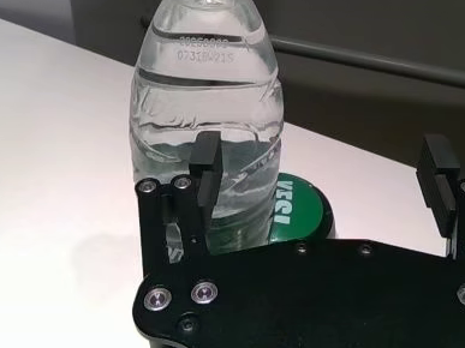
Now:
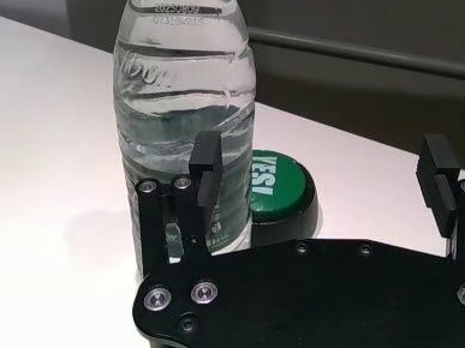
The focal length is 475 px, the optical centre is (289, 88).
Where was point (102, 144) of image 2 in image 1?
[108, 157]
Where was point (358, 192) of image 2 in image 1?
[372, 212]
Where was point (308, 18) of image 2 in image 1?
[314, 23]
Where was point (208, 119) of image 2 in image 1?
[233, 153]
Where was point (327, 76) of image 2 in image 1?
[332, 81]
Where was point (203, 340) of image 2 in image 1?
on the gripper
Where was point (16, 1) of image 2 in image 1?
[19, 4]
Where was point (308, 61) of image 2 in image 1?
[312, 67]
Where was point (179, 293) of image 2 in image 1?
on the gripper
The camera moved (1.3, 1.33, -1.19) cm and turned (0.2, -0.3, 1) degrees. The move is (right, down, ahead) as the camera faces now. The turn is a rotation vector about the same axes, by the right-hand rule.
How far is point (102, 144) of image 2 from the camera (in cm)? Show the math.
Same point in image 1: (108, 157)
Lens distortion: small
Corrected for the turn = (108, 157) rotated by (-0.2, 0.3, -1) degrees = (112, 162)
Disparity in y = 162 − 144 = 18 px
Pixels from centre = 162 − 88 = 74 px
Depth = (focal length × move down − pixels from centre × move ahead) ÷ disparity = (475 × 1.33 − 74 × (-1.19)) ÷ 18 = (631.75 − (-88.06)) ÷ 18 = 719.81 ÷ 18 = 40.0 cm
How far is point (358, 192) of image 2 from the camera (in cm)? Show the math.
Same point in image 1: (372, 212)
Lens distortion: small
Corrected for the turn = (372, 212) rotated by (-0.2, 0.3, -1) degrees = (377, 212)
Disparity in y = 212 − 192 = 20 px
Pixels from centre = 212 − 88 = 124 px
Depth = (focal length × move down − pixels from centre × move ahead) ÷ disparity = (475 × 1.33 − 124 × (-1.19)) ÷ 20 = (631.75 − (-147.56)) ÷ 20 = 779.31 ÷ 20 = 39.0 cm
